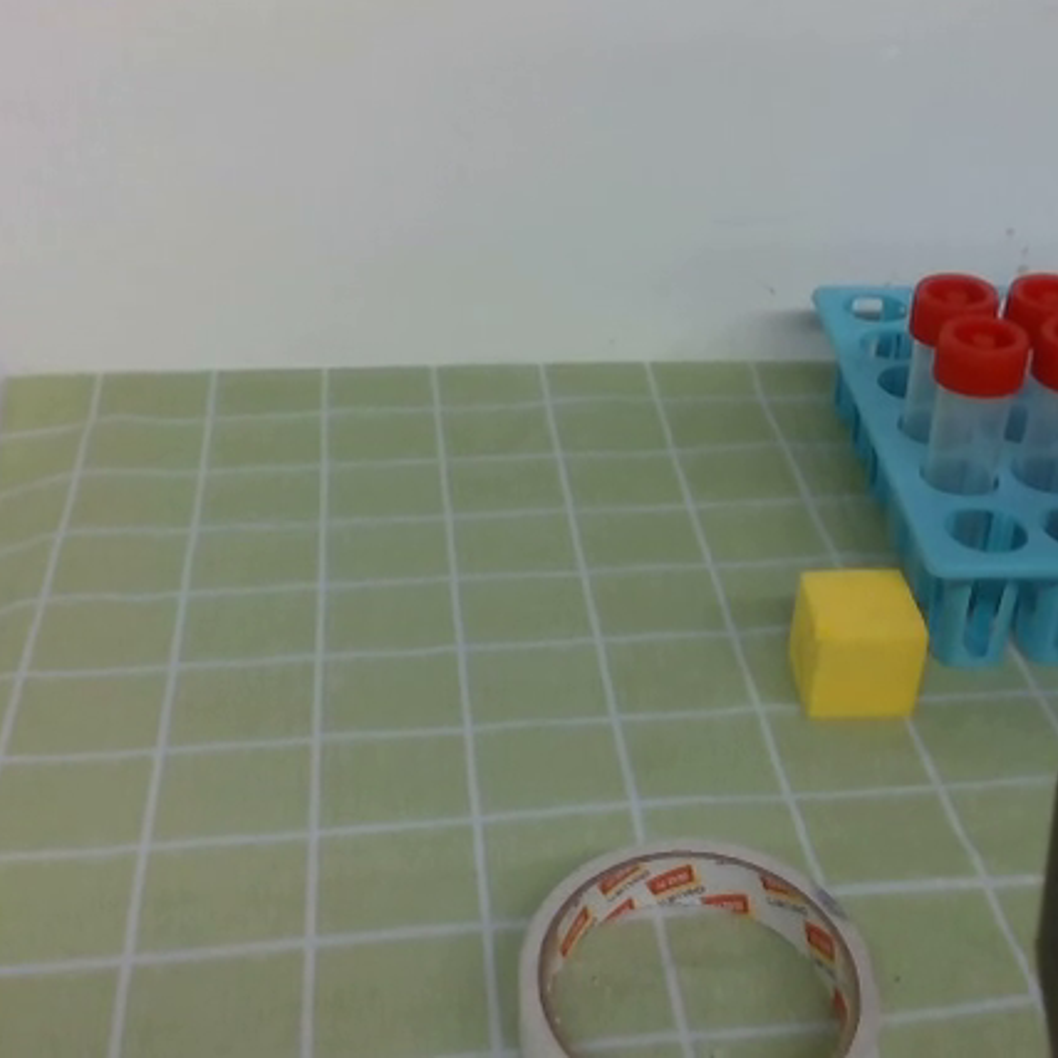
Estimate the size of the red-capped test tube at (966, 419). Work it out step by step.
Actual size ~ 6.2 cm
Edge pixels: (950, 492), (990, 315)
Apparent size = sqrt((990 - 950)**2 + (492 - 315)**2) = 181 px
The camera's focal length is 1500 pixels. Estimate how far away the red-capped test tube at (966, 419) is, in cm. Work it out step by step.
Depth = focal length * actual size / apparent size = 1500 * 6.2 / 181 = 51.4 cm
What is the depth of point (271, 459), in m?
0.61
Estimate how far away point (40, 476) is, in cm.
59.1
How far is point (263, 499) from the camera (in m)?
0.58
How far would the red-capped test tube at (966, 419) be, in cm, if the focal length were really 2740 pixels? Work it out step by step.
Depth = focal length * actual size / apparent size = 2740 * 6.2 / 181 = 93.9 cm
